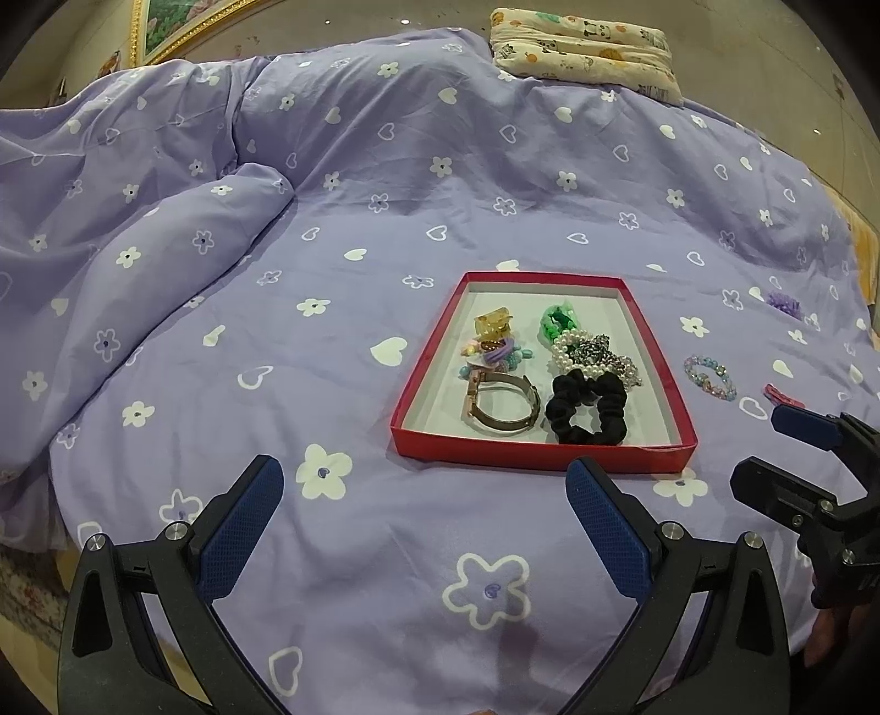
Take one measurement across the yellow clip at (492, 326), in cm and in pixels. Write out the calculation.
Actual size ≈ 3.8 cm
Edges: (476, 333), (511, 319)
Size in the image = √((511 − 476)² + (333 − 319)²) = 38 px
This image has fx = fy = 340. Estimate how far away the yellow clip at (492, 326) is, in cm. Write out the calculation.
Distance from the camera = focal length × actual size / size in the image = 340 × 3.8 / 38 = 34.0 cm
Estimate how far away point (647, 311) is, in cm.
35.8
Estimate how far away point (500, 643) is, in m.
0.115
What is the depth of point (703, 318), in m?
0.331
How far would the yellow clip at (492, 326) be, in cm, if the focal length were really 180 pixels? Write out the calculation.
Distance from the camera = focal length × actual size / size in the image = 180 × 3.8 / 38 = 18.0 cm
